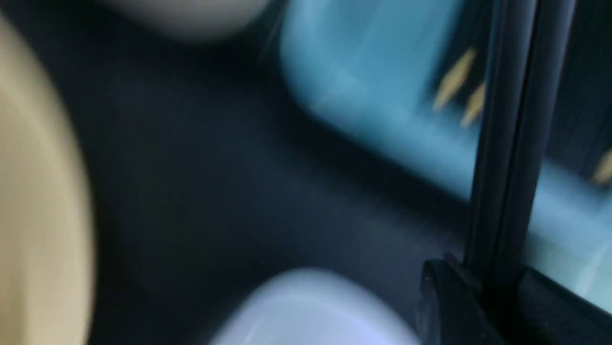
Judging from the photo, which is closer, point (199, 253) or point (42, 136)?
point (42, 136)

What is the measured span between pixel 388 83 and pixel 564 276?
163 mm

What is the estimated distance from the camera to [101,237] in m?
0.25

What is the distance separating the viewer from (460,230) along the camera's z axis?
0.878ft

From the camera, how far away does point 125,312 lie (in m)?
0.25

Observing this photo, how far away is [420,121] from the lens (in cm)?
26.7

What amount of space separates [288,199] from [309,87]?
2.69 inches

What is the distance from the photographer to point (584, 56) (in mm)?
275

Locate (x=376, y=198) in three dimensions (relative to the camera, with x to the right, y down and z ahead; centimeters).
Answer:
(3.7, 1.1, 26.4)

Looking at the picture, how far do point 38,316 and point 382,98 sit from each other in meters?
0.22

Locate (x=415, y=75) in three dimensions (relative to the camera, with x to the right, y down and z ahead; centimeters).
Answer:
(6.2, -6.4, 26.8)

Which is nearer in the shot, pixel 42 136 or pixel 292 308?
pixel 42 136

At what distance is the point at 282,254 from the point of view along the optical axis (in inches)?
10.17

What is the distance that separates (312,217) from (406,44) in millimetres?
121

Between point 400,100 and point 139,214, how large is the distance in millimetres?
171

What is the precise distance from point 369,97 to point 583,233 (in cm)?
16.0

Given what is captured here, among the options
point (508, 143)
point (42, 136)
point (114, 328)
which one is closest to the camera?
point (508, 143)

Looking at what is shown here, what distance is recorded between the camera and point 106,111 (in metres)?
0.25

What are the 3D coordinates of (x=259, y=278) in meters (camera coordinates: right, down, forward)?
(-0.033, 0.058, 0.257)

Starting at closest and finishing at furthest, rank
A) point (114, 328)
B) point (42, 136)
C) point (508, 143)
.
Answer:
point (508, 143) → point (42, 136) → point (114, 328)

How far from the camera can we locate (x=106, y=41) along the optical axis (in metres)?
0.25

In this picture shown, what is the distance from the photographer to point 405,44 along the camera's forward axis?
26.9 cm
